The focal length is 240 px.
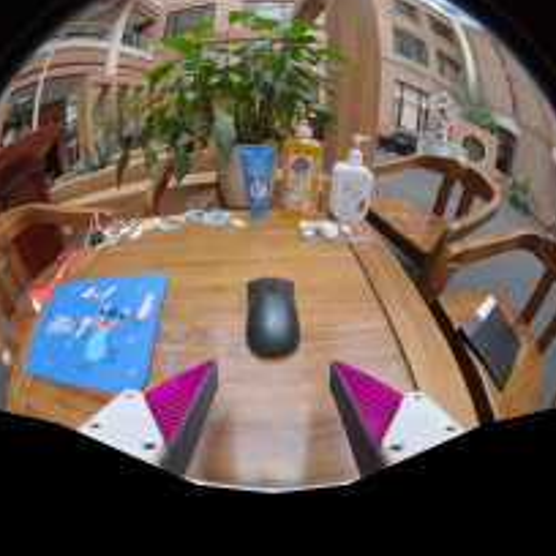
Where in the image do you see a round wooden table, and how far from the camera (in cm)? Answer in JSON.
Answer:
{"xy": [350, 287], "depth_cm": 35.0}

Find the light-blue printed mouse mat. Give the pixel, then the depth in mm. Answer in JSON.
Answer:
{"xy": [99, 333], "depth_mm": 250}

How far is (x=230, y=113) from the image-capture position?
2.281ft

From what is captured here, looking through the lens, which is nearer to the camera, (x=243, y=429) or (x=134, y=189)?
(x=243, y=429)

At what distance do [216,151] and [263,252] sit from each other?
55.1 centimetres

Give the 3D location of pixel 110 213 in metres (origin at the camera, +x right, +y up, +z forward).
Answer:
(-0.557, 0.214, 0.628)

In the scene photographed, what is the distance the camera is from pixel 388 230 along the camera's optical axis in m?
0.93

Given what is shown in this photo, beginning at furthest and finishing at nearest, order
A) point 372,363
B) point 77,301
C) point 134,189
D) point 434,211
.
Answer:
point 134,189, point 434,211, point 77,301, point 372,363

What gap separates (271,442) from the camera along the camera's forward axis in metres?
0.18

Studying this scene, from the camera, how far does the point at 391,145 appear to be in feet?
18.73

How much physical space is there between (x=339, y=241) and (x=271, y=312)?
252mm

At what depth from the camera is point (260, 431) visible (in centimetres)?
18.7

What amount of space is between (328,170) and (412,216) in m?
0.79

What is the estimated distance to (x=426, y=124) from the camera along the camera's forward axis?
5.34 metres

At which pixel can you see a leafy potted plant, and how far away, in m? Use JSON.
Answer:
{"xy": [241, 96], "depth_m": 0.723}

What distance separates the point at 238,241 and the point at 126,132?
257.60 inches

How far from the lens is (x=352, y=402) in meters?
0.10

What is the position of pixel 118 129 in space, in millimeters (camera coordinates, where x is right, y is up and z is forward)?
(-3824, 3595, 3857)

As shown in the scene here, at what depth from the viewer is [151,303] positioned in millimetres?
303

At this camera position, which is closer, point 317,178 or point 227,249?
point 227,249
